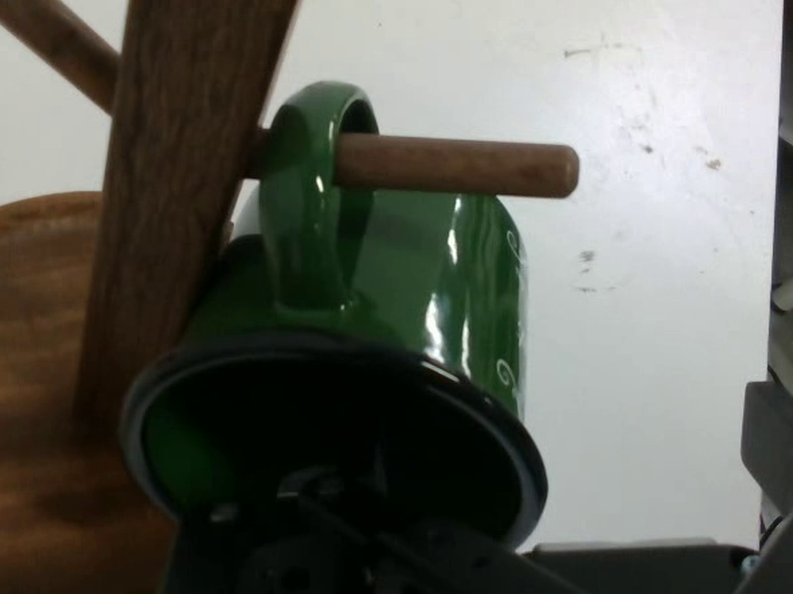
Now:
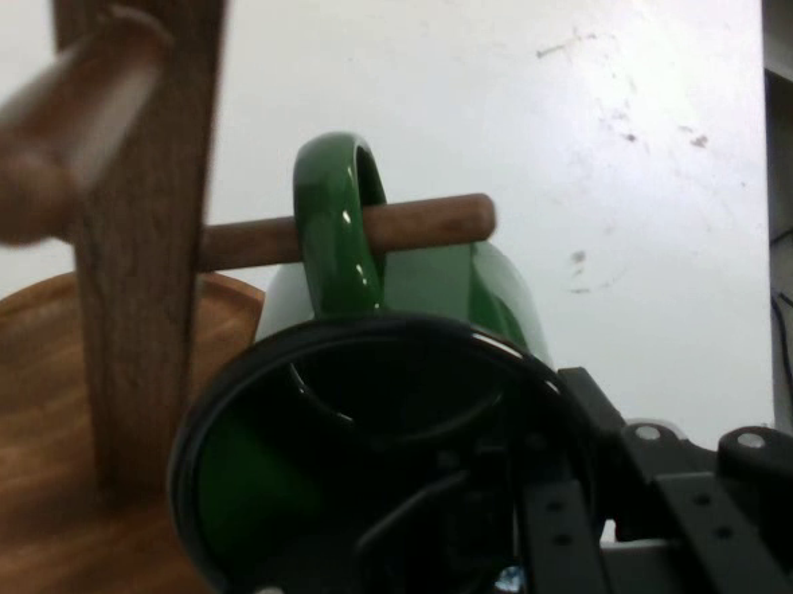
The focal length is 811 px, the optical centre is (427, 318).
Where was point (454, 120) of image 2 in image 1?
[478, 103]
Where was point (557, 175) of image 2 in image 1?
hidden
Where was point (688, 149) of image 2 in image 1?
[702, 170]
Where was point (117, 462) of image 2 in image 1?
[101, 388]
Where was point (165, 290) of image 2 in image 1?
[204, 182]
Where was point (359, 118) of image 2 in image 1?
[383, 86]
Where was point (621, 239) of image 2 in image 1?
[630, 247]
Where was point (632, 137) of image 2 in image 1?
[649, 149]
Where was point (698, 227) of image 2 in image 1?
[705, 247]
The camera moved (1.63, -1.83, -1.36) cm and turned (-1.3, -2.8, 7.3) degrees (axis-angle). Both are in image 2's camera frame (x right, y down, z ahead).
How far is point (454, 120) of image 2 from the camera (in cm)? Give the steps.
Same point in image 1: (478, 103)
Lens distortion: small
Without the rotation = (478, 103) rotated by (1.3, 2.8, -7.3) degrees = (489, 75)
Disparity in y = 75 - 120 = -45 px
Pixels from centre = 75 - 318 = -243 px
Depth = (focal length * move down - pixels from centre * move ahead) / disparity = (811 * (-1.83) - (-243) * (-1.36)) / (-45) = (-1484.13 - 330.48) / (-45) = -1814.61 / (-45) = 40.3 cm
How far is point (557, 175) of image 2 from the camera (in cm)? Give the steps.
Same point in image 1: hidden, so can't triangulate
Estimated depth: about 41.6 cm
